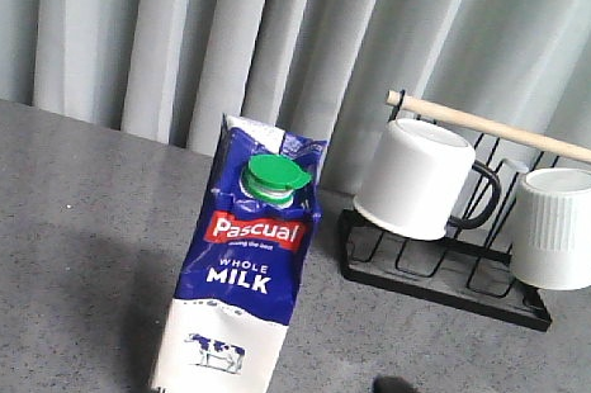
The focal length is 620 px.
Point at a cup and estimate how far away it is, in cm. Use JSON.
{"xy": [559, 199], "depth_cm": 56.5}
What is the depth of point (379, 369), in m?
0.53
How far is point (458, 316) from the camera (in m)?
0.64
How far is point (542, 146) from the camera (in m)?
0.61
